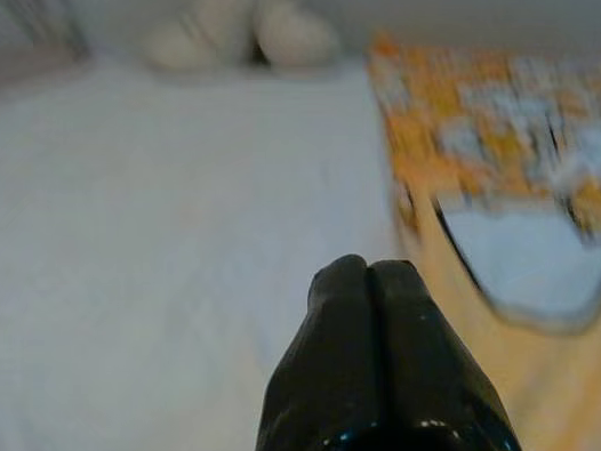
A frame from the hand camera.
Prompt: Looking at this photo, is the spot at (583, 419) farther from the camera than the spot at (249, 5)? True or false?
Response: False

Prompt: Looking at this photo, is the spot at (485, 161) farther from the camera than the spot at (531, 355)? True or false?
Response: True

Prompt: Looking at this photo, is the spot at (195, 394) farther from the camera than the spot at (559, 143)? True or false?
Response: False

